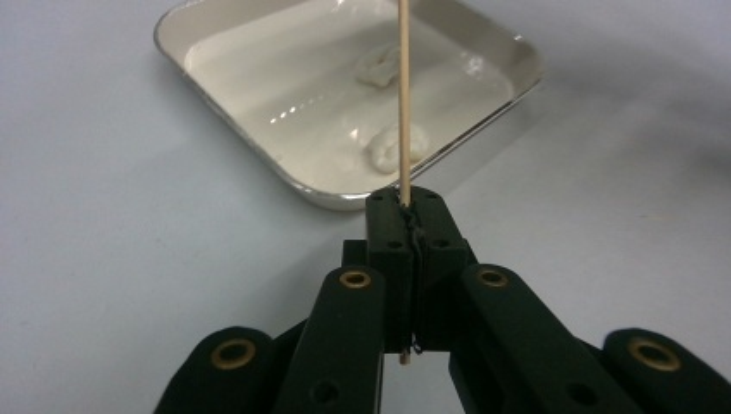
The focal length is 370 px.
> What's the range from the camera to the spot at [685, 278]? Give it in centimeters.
about 14.6 centimeters
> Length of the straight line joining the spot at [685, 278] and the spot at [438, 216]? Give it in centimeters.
about 12.5 centimeters
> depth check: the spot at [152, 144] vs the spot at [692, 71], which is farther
the spot at [692, 71]
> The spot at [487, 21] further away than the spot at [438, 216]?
yes
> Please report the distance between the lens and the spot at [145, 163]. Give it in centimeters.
about 15.4 centimeters
